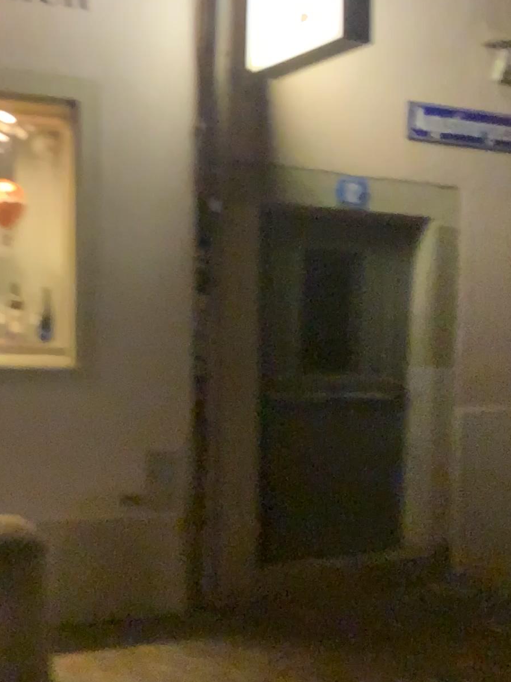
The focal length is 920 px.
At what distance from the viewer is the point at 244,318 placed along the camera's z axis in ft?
15.8

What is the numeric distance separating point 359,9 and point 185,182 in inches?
45.6

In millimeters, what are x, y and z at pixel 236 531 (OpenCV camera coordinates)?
(-102, 1005, 4821)

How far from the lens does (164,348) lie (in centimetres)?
455

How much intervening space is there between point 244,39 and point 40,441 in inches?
84.5

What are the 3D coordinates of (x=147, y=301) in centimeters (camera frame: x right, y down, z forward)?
(-53, -19, 450)

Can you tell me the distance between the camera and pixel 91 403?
439cm

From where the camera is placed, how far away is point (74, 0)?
4.34m

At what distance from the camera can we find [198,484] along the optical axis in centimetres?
466

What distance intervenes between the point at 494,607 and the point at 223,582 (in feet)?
4.56

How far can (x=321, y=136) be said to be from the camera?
4.93 m

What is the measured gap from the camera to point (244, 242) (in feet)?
15.7

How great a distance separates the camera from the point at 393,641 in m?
4.18

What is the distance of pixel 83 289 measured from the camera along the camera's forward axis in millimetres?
4353

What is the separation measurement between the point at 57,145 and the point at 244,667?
2553 millimetres

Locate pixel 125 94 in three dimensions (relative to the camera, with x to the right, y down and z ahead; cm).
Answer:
(-63, -120, 445)
